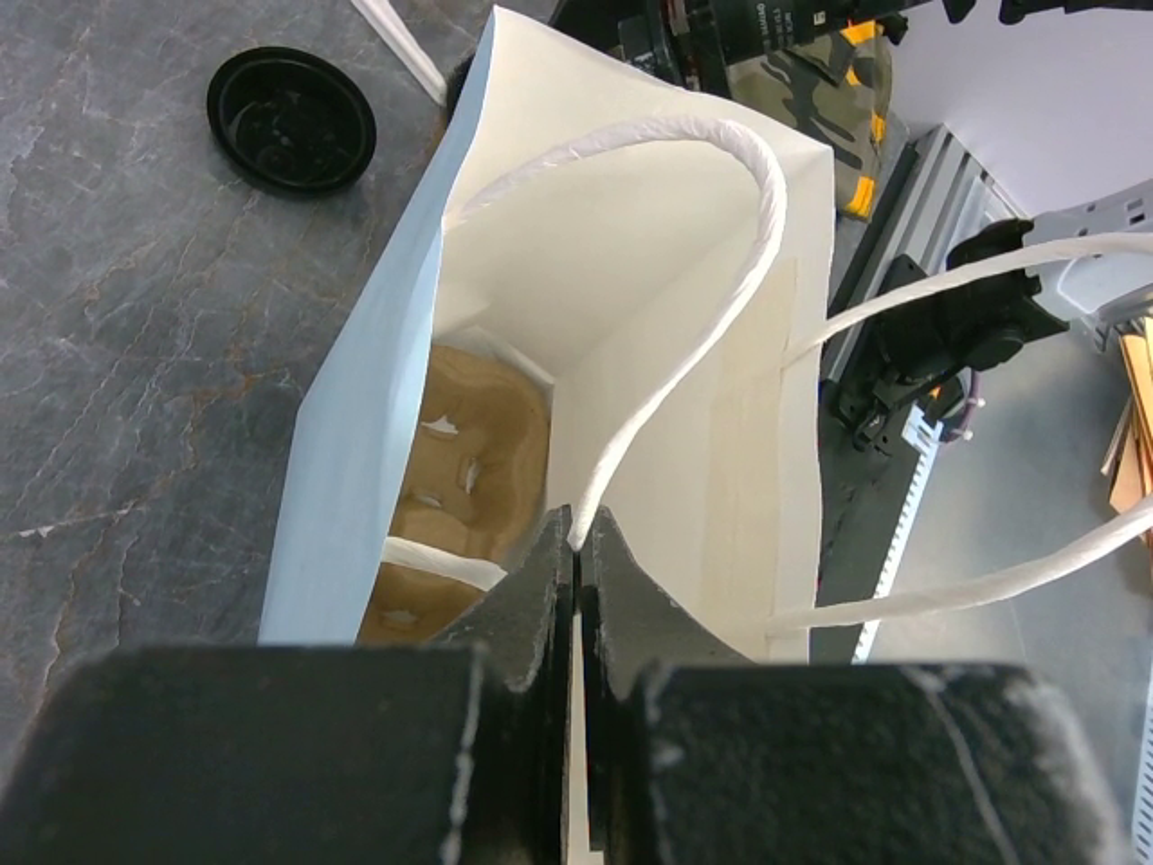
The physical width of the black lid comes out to 0.088 meters.
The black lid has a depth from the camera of 0.415 meters.
